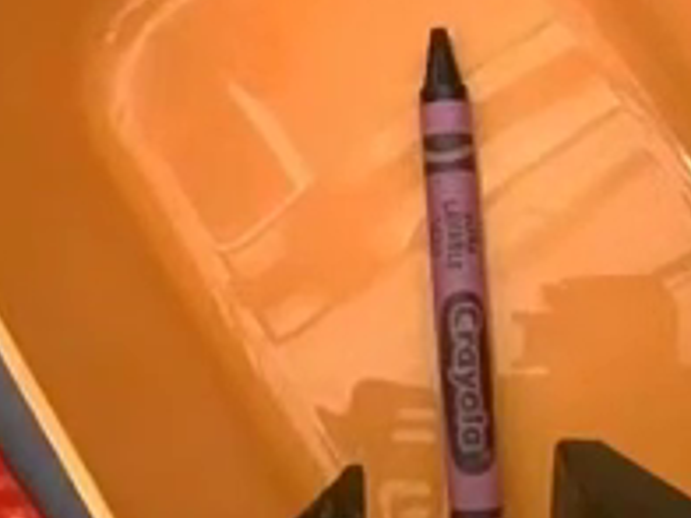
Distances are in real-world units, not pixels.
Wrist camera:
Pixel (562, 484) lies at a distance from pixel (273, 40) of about 4.9 inches.
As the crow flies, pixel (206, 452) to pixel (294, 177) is 2.1 inches.
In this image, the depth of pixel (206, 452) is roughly 6.9 inches.
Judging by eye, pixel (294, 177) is 7.9 inches from the camera.
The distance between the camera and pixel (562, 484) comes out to 3.9 inches.
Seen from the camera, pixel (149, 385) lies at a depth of 6.8 inches.
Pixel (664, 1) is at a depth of 6.5 inches.
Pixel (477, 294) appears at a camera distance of 7.4 inches.
